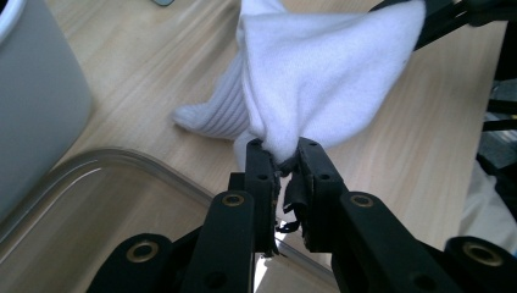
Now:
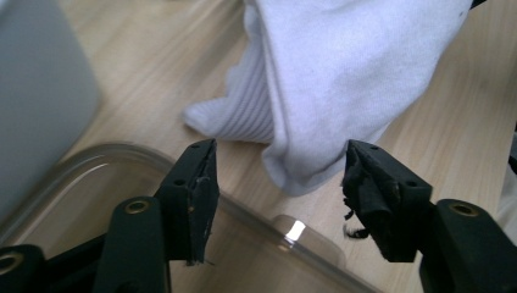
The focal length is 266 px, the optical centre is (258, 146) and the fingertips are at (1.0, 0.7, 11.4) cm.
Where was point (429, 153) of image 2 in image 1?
[404, 155]
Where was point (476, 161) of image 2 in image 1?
[446, 162]
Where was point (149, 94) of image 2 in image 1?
[140, 100]
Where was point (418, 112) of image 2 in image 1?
[394, 118]
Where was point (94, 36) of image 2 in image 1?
[85, 43]
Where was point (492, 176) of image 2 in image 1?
[460, 175]
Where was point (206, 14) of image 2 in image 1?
[195, 22]
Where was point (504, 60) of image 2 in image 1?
[472, 68]
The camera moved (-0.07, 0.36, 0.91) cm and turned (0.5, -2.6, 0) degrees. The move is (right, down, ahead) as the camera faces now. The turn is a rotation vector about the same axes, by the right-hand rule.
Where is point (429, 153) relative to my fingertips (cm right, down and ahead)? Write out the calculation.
Same point in image 1: (404, 155)
Lens distortion: small
Without the rotation = (404, 155) rotated by (-0.5, 2.6, 0) degrees = (420, 158)
Disparity in x = 420 − 429 = -9 px, too small to triangulate
Estimated depth ≈ 17.1 cm
Right of the camera = (x − centre x) × depth ÷ focal length = (429 − 258) × 17.1 ÷ 266 = 11.0 cm
Down from the camera = (y − centre y) × depth ÷ focal length = (153 − 146) × 17.1 ÷ 266 = 0.5 cm
Offset = (right, down, depth) − fingertips = (11.0, 0.5, 17.1) − (1.0, 0.7, 11.4) = (10.0, -0.2, 5.7) cm
Between the fingers? no
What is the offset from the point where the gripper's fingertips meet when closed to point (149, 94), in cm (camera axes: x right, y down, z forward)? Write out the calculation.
Same point in image 1: (140, 100)
Lens distortion: small
Without the rotation = (140, 100) rotated by (-0.5, 2.6, 0) degrees = (154, 103)
Disparity in y = 103 − 94 = 9 px, too small to triangulate
Estimated depth ≈ 14.3 cm
Right of the camera = (x − centre x) × depth ÷ focal length = (149 − 258) × 14.3 ÷ 266 = -5.9 cm
Down from the camera = (y − centre y) × depth ÷ focal length = (94 − 146) × 14.3 ÷ 266 = -2.8 cm
Offset = (right, down, depth) − fingertips = (-5.9, -2.8, 14.3) − (1.0, 0.7, 11.4) = (-6.9, -3.5, 2.9) cm
Between the fingers? no
